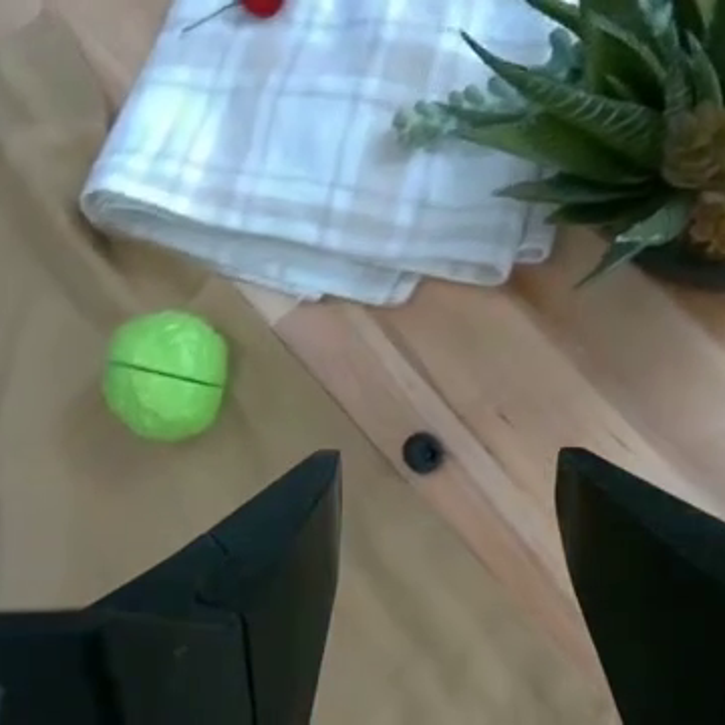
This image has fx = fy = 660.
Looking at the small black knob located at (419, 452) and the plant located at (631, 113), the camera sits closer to the plant.
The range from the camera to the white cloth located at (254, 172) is 28.1 centimetres.
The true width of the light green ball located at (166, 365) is 4.4 centimetres.
